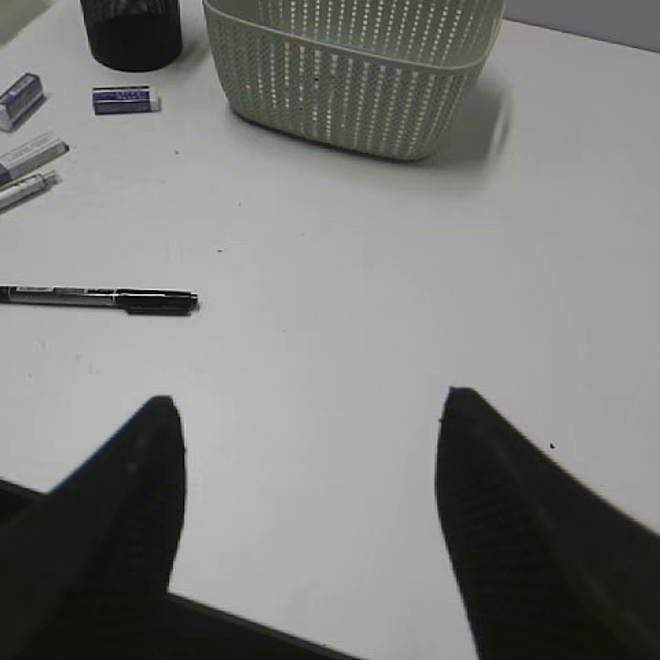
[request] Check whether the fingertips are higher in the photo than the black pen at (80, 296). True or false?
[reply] False.
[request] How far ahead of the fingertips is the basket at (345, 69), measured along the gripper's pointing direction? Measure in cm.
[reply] Around 37.5 cm forward.
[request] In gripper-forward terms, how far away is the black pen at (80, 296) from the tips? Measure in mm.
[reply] 276 mm more.
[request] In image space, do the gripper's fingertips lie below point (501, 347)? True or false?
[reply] True.
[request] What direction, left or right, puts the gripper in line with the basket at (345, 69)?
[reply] That's right.
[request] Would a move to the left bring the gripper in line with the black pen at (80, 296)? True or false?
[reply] true
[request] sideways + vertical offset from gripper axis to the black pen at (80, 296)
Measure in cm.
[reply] It's 13.7 cm left and 9.0 cm down in the gripper's frame.
